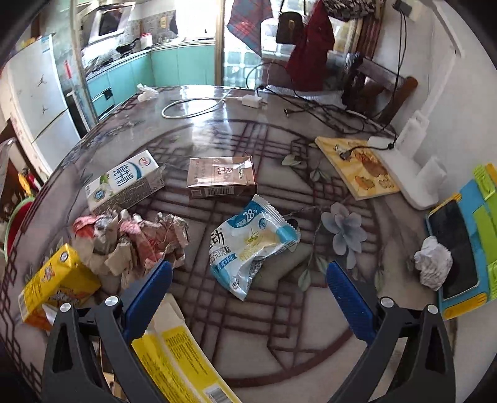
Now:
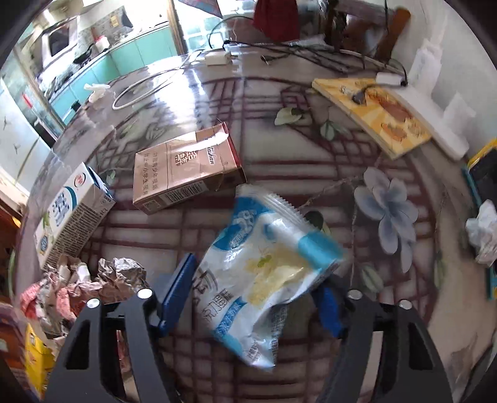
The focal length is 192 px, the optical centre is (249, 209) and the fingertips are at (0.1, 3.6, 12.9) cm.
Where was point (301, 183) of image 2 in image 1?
[288, 203]
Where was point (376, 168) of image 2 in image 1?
[341, 204]
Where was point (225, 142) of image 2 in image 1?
[250, 168]
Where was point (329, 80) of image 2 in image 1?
[328, 138]
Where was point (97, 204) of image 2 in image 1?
[154, 182]
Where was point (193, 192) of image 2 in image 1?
[224, 192]
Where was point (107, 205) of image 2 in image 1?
[159, 186]
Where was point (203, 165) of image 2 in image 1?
[235, 177]
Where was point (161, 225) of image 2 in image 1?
[199, 206]
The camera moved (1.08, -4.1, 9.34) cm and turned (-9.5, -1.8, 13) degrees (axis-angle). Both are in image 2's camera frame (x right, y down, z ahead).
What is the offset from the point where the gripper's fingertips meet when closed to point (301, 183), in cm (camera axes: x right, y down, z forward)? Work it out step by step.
In image 1: (288, 203)
Lens distortion: small
Without the rotation = (288, 203) rotated by (9.5, 1.8, -13) degrees = (289, 161)
Shift in y = 161 − 183 = -22 px
Pixels from centre = 161 − 209 = -48 px
Depth = (focal length × move down − pixels from centre × move ahead) / shift = (192 × (-4.1) − (-48) × 9.34) / (-22) = (-787.2 − (-448.32)) / (-22) = -338.88 / (-22) = 15.4 cm
Right of the camera = (x − centre x) × depth / focal length = (301 − 249) × 15.4 / 192 = 4.2 cm
Down from the camera = (y − centre y) × depth / focal length = (183 − 209) × 15.4 / 192 = -2.1 cm
Offset = (right, down, depth) − fingertips = (4.2, -2.1, 15.4) − (0.1, 3.6, 12.9) = (4.1, -5.7, 2.5) cm
Between the fingers? no
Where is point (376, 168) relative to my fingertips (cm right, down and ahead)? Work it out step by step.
In image 1: (341, 204)
Lens distortion: too large to triangulate
Depth by eye ≈ 15.2 cm
Right of the camera ≈ 12.3 cm
Down from the camera ≈ -3.9 cm
Offset = (right, down, depth) − fingertips = (12.3, -3.9, 15.2) − (0.1, 3.6, 12.9) = (12.2, -7.5, 2.3) cm
Between the fingers? no
